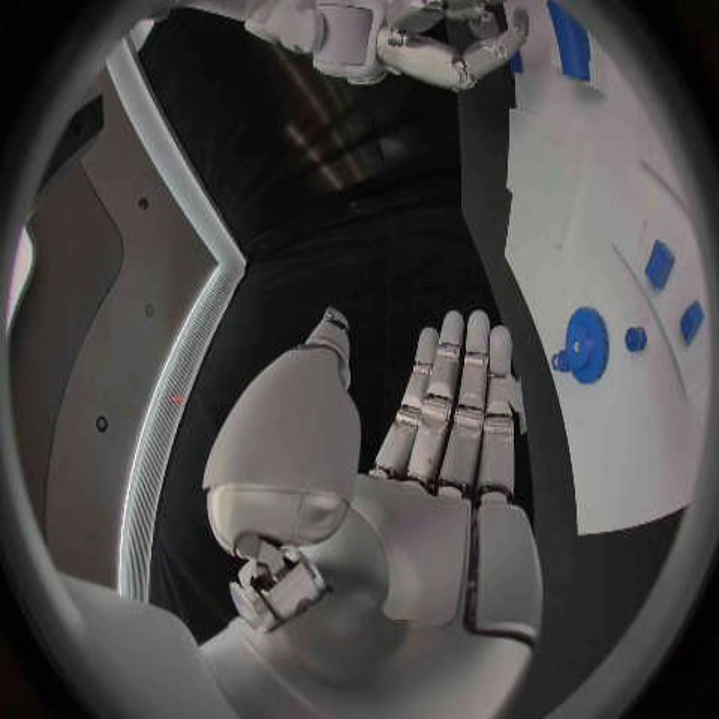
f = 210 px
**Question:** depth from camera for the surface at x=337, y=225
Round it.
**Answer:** 1.34 metres

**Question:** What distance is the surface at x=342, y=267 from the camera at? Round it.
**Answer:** 1.13 metres

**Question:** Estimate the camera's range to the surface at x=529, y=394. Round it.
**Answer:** 0.29 metres

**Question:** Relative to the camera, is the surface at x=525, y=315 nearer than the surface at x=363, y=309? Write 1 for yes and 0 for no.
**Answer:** 1

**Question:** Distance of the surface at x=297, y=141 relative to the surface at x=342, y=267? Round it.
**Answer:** 0.78 metres

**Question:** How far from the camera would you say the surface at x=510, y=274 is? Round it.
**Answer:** 0.33 metres

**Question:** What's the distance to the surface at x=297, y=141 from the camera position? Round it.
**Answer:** 0.99 metres

